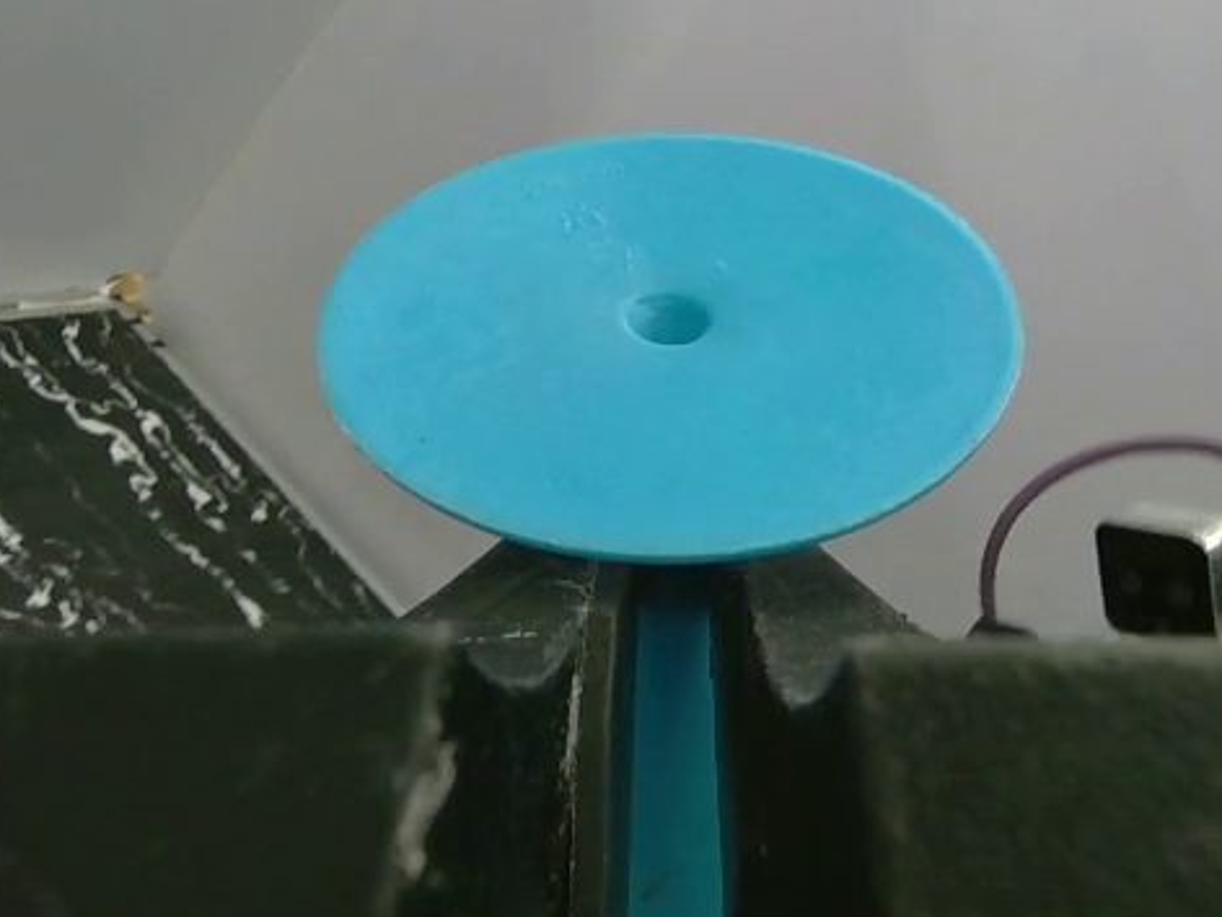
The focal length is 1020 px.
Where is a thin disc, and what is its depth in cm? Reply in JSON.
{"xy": [640, 350], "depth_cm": 10.4}
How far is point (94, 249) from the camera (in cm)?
83.1
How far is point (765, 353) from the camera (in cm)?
10.3
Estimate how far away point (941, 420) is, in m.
0.093
